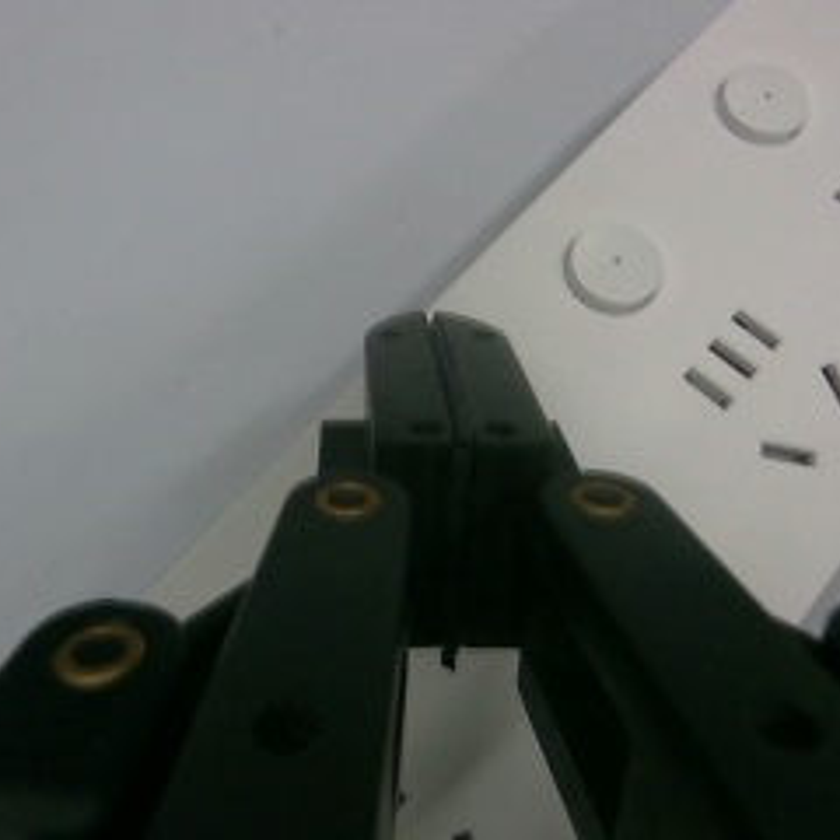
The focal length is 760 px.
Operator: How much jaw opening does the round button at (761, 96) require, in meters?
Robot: That'd be about 0.015 m.
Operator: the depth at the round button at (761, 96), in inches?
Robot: Somewhere near 5.0 in.
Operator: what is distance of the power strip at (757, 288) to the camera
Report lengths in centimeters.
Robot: About 11.7 cm.
